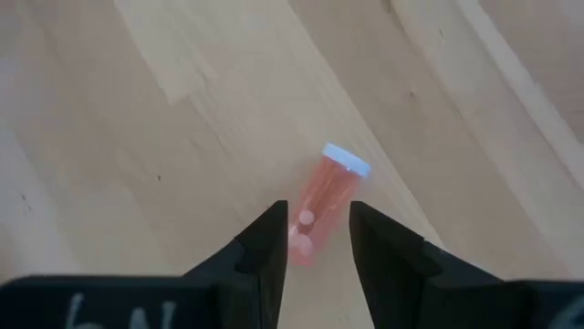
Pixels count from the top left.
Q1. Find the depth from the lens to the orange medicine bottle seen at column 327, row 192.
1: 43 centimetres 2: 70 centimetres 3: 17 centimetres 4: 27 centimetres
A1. 3: 17 centimetres

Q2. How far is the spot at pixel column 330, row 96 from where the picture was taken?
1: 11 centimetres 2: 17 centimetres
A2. 2: 17 centimetres

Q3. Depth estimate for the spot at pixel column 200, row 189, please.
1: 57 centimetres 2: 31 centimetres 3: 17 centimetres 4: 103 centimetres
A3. 3: 17 centimetres

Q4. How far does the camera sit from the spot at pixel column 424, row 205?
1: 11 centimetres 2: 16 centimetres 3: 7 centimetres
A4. 2: 16 centimetres

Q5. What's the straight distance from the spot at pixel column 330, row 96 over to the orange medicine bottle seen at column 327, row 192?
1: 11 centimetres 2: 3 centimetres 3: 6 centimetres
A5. 3: 6 centimetres

